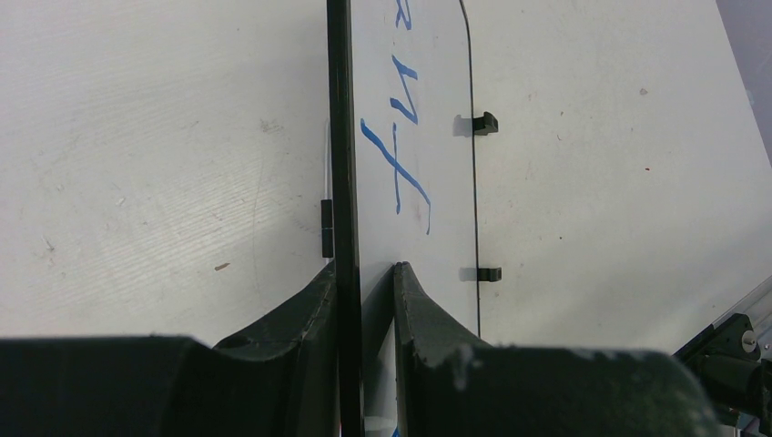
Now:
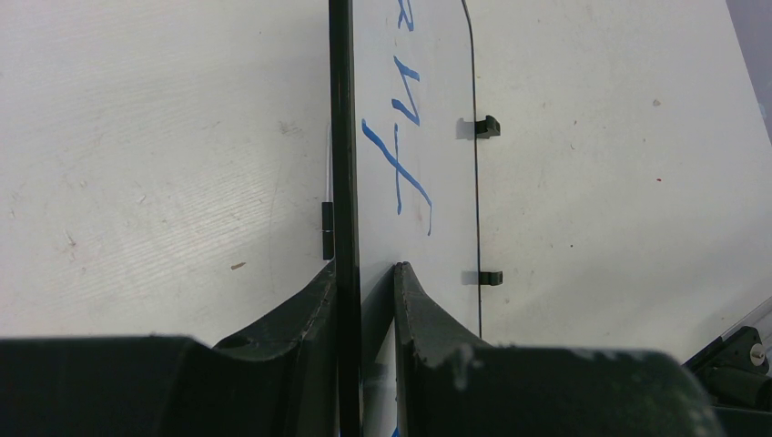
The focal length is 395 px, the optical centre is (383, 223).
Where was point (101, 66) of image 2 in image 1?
[75, 67]
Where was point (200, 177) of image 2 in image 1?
[181, 177]
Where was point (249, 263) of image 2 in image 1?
[233, 264]
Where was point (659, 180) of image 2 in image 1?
[648, 170]
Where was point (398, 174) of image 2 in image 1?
moved
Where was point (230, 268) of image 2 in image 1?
[214, 269]
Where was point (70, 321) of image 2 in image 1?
[51, 328]
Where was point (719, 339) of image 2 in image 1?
[711, 326]
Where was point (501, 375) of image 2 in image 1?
on the gripper
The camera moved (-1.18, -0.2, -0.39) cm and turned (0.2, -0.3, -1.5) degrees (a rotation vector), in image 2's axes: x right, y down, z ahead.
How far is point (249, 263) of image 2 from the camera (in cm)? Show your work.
Same point in image 1: (233, 264)
Lens distortion: small
With the camera's turn undone = (233, 264) rotated by (-0.2, 0.3, 1.5) degrees = (234, 261)
Parallax in x = 234 - 249 = -15 px
Pixels from centre = 234 - 383 = -149 px
Depth = (focal length * move right - pixels from centre * move ahead) / parallax = (395 * (-1.18) - (-149) * (-0.39)) / (-15) = (-466.1 - 58.11) / (-15) = -524.21 / (-15) = 34.9 cm
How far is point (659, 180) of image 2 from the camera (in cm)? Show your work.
Same point in image 1: (648, 170)
Lens distortion: small
With the camera's turn undone = (648, 170) rotated by (-0.2, 0.3, 1.5) degrees = (652, 178)
Parallax in x = 652 - 659 = -7 px, too small to triangulate
Depth by eye: about 49.2 cm
